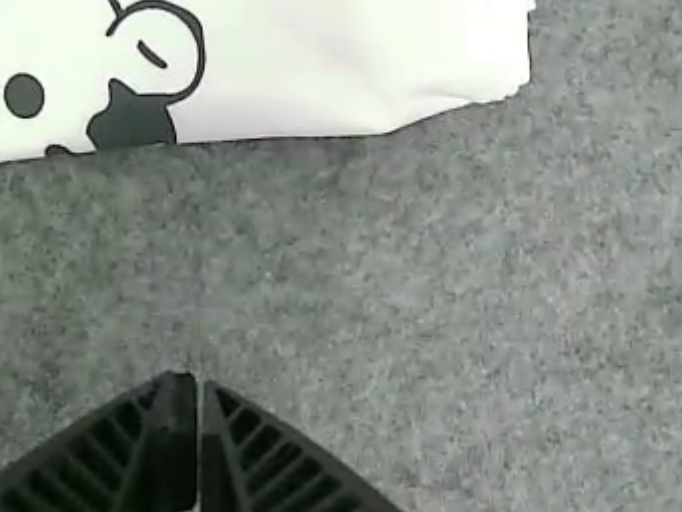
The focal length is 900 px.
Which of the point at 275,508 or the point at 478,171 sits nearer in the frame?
the point at 275,508

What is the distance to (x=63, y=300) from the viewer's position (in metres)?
0.236

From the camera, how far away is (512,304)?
27.5 cm

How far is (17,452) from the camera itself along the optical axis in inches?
9.17

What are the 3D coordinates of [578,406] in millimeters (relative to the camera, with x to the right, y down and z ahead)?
(71, 45, 281)

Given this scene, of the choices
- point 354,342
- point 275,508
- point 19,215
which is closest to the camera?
point 275,508

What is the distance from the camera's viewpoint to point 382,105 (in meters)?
0.245

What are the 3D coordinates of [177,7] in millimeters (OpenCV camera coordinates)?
(-42, -64, 230)

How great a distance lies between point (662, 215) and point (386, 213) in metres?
0.089

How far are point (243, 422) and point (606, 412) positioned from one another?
0.609ft

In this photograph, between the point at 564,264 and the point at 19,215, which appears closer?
the point at 19,215

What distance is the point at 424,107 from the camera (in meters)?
0.248

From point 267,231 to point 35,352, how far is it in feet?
0.233

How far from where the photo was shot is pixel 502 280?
0.274 metres

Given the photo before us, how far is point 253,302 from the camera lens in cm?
25.1

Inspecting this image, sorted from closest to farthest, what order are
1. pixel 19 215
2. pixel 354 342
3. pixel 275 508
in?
pixel 275 508
pixel 19 215
pixel 354 342

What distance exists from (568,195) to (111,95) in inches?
5.49

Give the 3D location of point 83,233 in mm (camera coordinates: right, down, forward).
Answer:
(-69, -6, 237)

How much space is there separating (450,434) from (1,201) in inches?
5.64

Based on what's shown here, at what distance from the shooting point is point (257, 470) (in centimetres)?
11.3

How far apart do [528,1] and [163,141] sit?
0.345ft

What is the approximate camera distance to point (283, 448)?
117 mm

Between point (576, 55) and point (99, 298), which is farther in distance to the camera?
point (576, 55)
